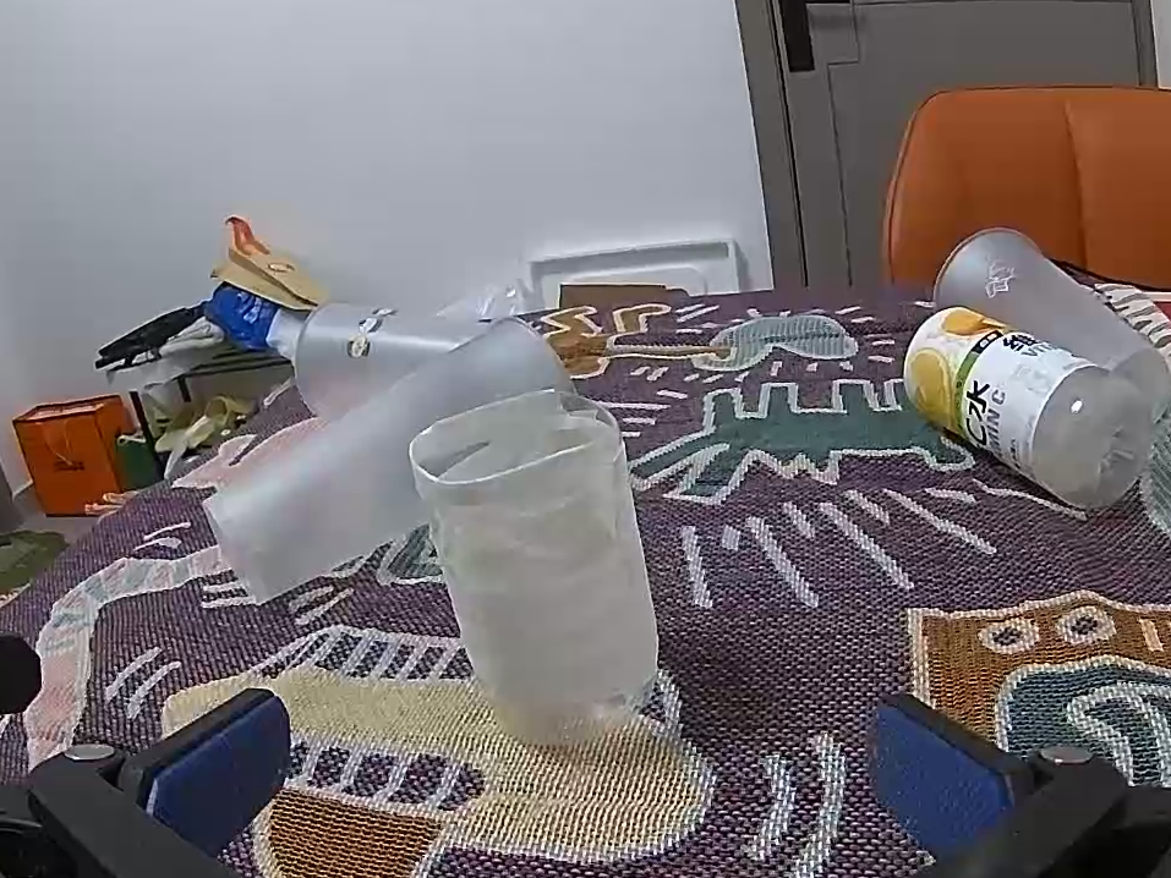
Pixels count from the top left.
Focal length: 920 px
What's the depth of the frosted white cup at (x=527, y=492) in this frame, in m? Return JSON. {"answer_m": 0.254}
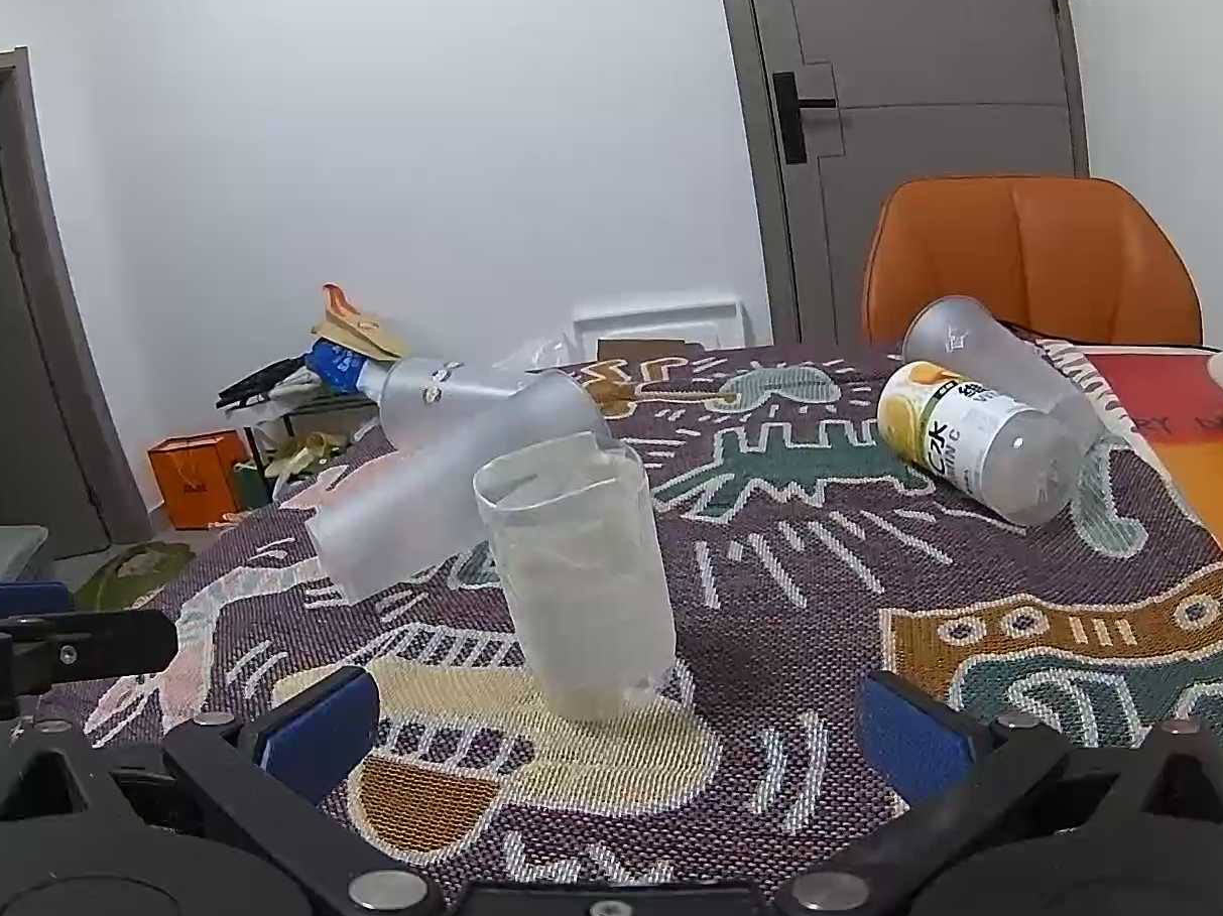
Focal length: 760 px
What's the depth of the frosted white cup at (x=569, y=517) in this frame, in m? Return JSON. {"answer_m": 0.258}
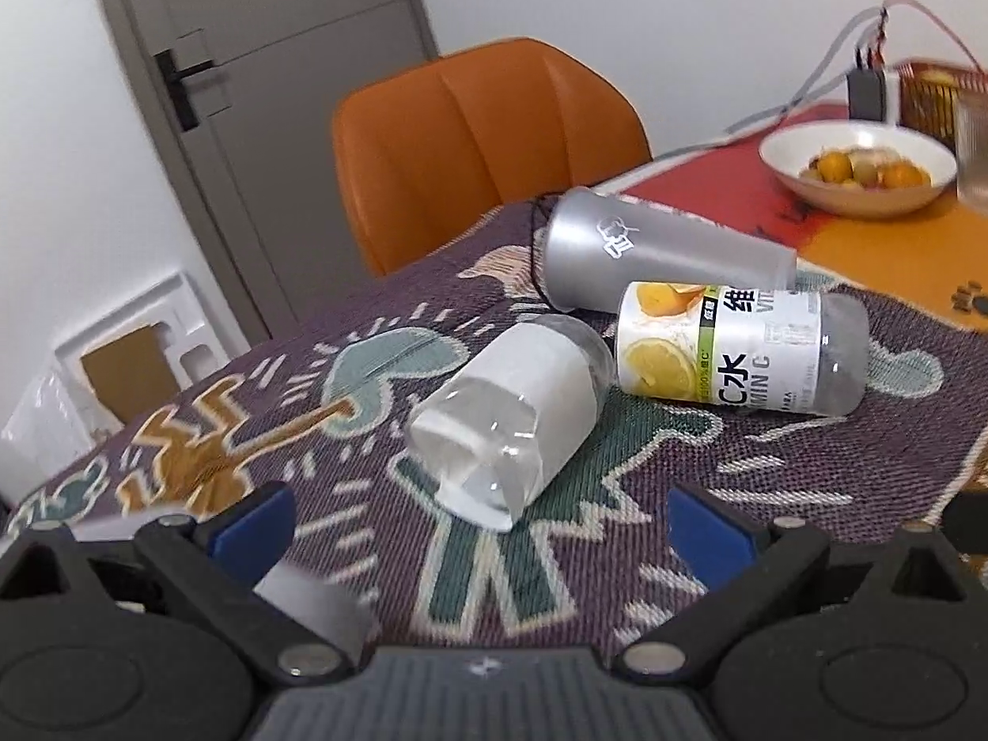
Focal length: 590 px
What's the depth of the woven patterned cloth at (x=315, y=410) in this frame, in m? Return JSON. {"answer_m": 0.396}
